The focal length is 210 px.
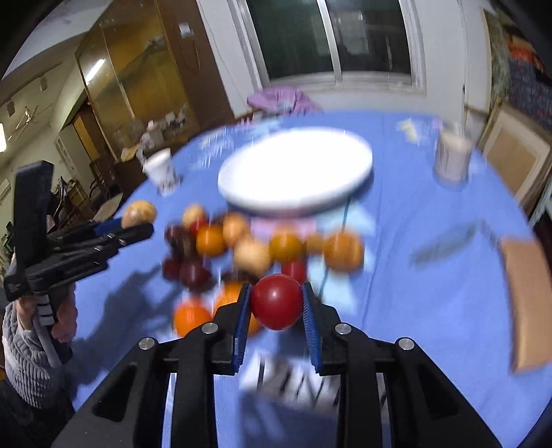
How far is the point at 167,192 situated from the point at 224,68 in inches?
51.34

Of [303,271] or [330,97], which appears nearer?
[303,271]

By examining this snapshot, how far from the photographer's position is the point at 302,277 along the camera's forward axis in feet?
0.632

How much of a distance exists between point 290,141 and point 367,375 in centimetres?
43.0

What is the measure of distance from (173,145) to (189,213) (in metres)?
1.075

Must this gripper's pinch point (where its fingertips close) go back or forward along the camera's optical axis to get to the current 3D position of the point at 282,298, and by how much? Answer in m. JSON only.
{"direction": "back", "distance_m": 0.023}

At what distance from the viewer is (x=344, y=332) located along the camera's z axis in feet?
0.238

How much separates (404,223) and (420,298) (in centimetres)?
10.2

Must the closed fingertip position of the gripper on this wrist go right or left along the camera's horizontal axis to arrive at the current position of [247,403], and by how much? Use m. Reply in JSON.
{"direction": "left", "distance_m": 0.025}

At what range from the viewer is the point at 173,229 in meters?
0.272

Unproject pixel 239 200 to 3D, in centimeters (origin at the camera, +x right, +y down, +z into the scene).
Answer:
(-4.8, -4.5, 26.8)

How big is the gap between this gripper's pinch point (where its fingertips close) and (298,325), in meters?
0.069

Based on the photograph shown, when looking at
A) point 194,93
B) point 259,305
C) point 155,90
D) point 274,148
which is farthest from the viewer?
point 155,90

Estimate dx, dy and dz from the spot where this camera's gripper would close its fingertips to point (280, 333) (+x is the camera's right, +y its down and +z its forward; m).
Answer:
(0.002, 0.052, 0.049)

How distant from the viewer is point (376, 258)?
0.206 m

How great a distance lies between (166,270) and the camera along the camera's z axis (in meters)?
0.239

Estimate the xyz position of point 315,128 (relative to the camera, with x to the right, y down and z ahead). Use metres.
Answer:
(0.096, -0.269, 0.480)

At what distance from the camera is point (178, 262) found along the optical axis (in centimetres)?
24.5

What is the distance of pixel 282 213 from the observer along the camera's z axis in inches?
11.35

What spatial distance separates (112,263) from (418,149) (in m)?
0.629

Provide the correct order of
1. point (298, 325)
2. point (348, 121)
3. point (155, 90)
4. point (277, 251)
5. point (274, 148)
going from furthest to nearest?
point (155, 90) → point (348, 121) → point (274, 148) → point (277, 251) → point (298, 325)

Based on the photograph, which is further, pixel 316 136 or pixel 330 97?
pixel 330 97

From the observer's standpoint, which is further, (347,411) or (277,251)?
(277,251)

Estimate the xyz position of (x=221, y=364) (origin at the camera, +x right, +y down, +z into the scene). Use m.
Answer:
(-0.019, 0.044, 0.061)

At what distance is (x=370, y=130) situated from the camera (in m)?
0.423

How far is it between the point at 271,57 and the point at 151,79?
903mm

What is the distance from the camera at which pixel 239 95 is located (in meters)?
1.294
